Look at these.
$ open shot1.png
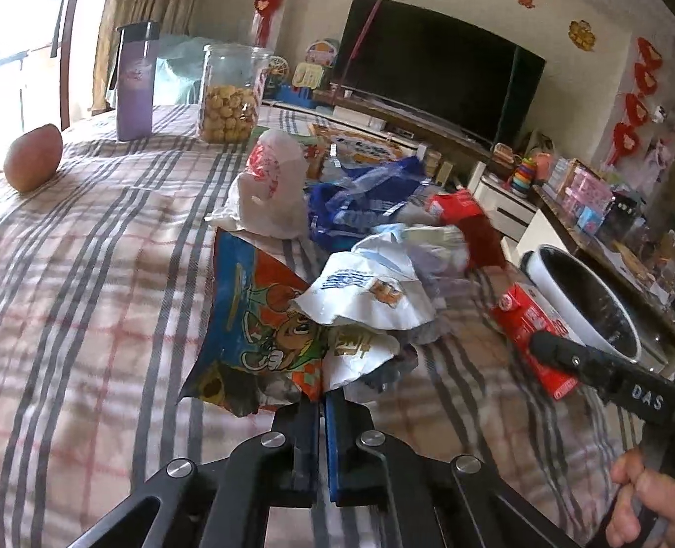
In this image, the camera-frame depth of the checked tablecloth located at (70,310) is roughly 13 cm.
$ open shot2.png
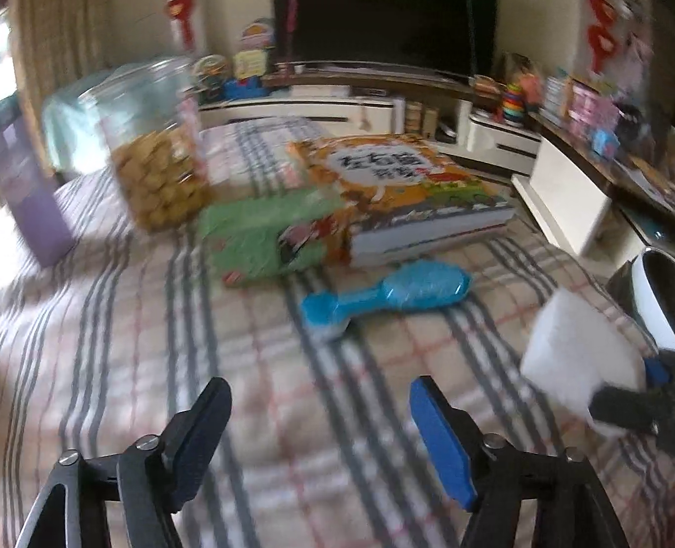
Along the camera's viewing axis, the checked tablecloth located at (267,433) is 11 cm out.
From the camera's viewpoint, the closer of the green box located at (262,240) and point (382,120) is the green box located at (262,240).
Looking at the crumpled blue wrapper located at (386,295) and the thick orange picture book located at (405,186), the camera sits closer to the crumpled blue wrapper.
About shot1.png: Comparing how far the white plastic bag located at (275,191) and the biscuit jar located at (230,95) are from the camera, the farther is the biscuit jar.
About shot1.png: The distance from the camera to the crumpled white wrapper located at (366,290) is 11 cm.
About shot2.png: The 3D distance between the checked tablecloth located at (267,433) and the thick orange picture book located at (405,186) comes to 17 cm.
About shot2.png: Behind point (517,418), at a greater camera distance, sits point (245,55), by 129 cm.
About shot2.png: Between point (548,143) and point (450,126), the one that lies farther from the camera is point (450,126).
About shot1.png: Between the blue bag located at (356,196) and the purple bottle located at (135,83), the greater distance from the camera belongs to the purple bottle.
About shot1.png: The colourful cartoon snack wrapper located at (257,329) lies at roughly 11 cm from the camera.
